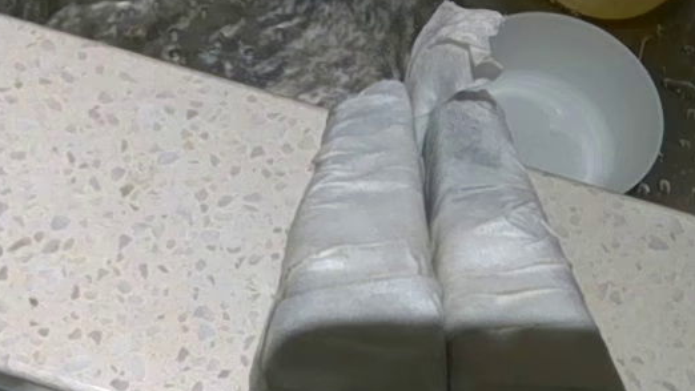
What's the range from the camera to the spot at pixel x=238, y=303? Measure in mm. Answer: About 221 millimetres.
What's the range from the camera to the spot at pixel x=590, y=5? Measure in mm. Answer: About 521 millimetres.
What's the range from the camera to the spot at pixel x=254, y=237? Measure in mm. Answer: About 229 millimetres.
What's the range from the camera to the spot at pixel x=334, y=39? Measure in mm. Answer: About 511 millimetres.
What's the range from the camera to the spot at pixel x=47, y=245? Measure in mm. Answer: About 224 millimetres.
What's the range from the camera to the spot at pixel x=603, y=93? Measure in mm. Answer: About 489 millimetres.
